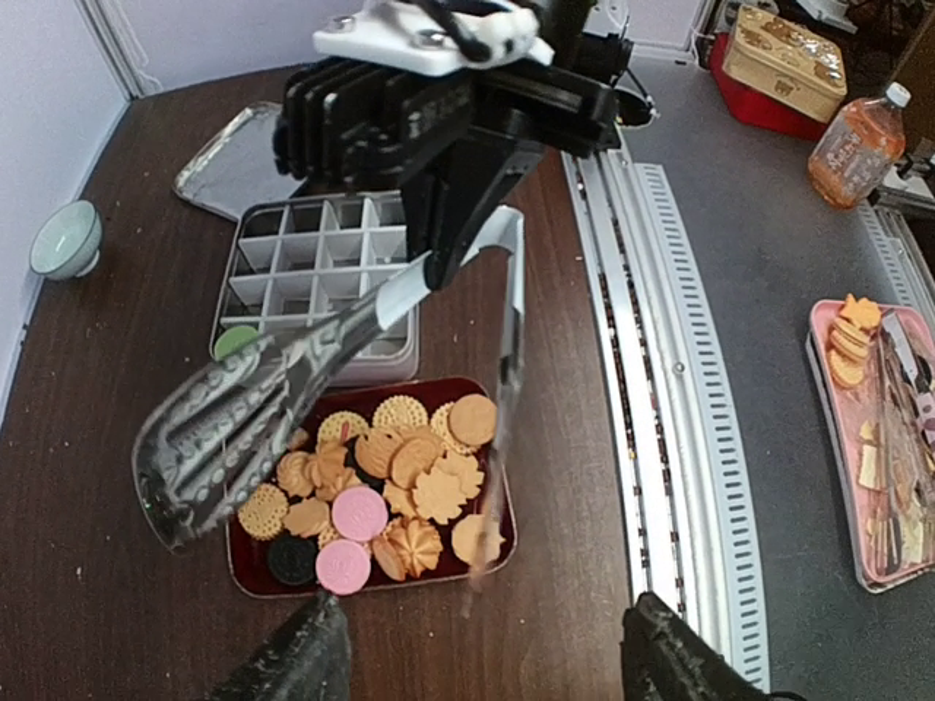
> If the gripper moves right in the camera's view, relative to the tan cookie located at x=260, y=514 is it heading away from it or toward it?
away from it
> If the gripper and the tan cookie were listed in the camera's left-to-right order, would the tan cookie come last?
no
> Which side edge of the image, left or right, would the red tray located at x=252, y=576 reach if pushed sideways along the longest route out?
right
